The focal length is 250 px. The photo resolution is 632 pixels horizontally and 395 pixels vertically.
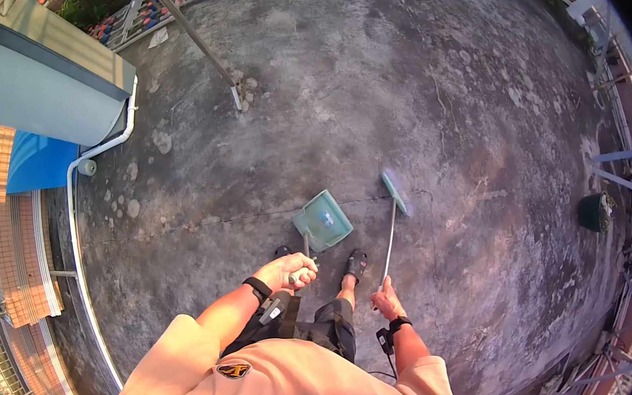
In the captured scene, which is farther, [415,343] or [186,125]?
[186,125]

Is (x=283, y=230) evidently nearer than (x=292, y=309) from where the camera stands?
No

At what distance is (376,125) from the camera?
4.063 ft

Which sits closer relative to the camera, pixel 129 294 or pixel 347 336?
pixel 347 336

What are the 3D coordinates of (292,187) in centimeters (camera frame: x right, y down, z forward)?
(-12.0, -5.2, 125.5)

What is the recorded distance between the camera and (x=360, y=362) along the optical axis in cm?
117.4

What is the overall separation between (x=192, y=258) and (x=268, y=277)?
0.97 meters

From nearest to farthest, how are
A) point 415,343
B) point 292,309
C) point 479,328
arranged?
point 415,343
point 292,309
point 479,328

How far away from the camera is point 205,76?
4.186 feet

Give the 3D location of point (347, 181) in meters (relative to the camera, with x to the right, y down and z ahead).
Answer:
(0.161, -0.083, 1.258)

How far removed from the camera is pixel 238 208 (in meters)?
1.24

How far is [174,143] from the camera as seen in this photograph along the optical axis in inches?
49.37

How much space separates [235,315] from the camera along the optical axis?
0.38 meters

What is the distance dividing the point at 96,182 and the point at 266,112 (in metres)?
1.34

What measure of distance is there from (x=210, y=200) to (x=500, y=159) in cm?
172.0

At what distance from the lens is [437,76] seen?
3.987 ft

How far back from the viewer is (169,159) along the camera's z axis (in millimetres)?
1251

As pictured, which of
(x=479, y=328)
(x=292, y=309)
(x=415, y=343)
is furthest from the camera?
(x=479, y=328)

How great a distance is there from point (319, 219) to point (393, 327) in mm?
757

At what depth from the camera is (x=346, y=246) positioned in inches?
47.33

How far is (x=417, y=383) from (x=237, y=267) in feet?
3.62

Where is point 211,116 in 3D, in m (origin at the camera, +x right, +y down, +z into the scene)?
(-0.584, -0.471, 1.256)

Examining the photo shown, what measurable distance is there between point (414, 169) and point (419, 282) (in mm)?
605
